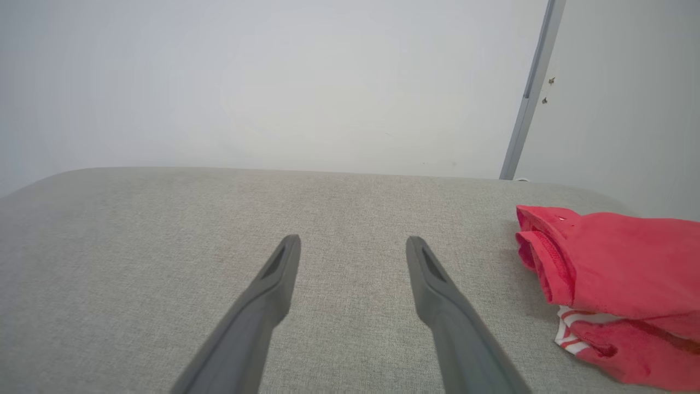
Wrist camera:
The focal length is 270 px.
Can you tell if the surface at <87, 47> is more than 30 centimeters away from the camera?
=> Yes.
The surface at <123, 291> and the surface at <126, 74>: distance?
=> 56.8 centimeters.
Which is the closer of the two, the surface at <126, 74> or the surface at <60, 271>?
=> The surface at <60, 271>.
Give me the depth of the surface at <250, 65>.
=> 54.2 centimeters.
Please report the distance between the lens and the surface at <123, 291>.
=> 24.3 centimeters.
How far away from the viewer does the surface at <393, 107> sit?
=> 54.9 centimeters.
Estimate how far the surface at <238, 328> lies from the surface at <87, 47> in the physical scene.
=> 81.5 centimeters.
